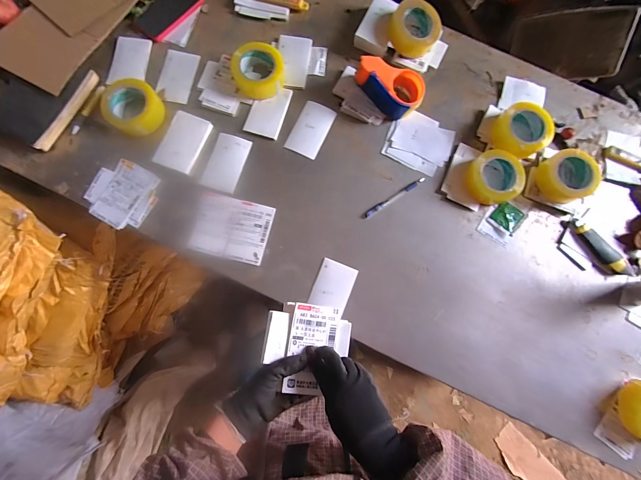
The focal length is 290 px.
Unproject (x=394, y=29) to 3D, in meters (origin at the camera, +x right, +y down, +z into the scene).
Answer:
(0.168, -0.476, 0.665)

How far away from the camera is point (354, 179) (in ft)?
2.15

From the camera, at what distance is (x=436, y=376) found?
58.4 cm

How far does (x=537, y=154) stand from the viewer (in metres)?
0.65

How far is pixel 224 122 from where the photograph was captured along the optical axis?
0.66 m

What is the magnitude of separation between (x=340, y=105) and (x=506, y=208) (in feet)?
1.43

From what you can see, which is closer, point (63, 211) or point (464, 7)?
point (63, 211)

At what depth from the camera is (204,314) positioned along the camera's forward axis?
1.27 m

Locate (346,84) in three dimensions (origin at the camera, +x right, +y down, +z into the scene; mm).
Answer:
(60, -359, 679)

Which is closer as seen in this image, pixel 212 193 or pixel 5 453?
pixel 212 193

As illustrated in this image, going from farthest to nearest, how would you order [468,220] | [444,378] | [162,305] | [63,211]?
[162,305], [63,211], [468,220], [444,378]

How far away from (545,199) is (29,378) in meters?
1.36

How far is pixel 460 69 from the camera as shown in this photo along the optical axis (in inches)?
27.09

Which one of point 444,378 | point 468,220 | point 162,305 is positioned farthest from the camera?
point 162,305

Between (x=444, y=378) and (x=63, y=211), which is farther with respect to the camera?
(x=63, y=211)

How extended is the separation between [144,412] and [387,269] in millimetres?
1123

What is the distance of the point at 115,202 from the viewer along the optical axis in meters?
0.62

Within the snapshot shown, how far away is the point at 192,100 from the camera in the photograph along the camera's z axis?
2.183 feet

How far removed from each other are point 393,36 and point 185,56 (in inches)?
18.88

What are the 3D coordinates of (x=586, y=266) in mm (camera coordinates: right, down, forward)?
(561, 57, 622)

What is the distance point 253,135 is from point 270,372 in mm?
492

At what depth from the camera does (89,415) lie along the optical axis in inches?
36.29

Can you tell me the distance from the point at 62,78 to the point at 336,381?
821 mm
